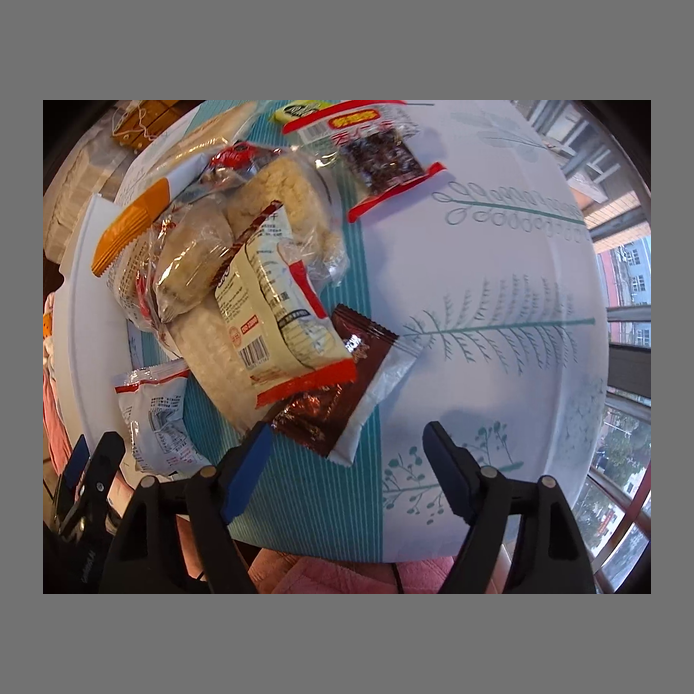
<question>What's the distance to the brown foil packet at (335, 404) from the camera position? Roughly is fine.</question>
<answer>0.14 m.</answer>
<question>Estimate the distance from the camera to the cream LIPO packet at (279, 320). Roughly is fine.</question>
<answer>0.11 m.</answer>
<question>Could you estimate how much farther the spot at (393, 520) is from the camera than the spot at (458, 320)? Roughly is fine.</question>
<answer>0.02 m.</answer>
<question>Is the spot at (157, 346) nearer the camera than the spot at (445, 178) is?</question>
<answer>No.</answer>
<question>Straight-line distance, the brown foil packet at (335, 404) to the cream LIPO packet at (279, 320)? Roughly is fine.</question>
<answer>0.06 m.</answer>
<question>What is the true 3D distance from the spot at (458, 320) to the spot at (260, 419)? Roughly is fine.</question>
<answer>0.15 m.</answer>
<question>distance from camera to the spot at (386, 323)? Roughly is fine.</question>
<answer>0.15 m.</answer>
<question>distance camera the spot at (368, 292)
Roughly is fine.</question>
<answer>0.15 m.</answer>
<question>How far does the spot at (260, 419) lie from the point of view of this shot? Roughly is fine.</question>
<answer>0.15 m.</answer>
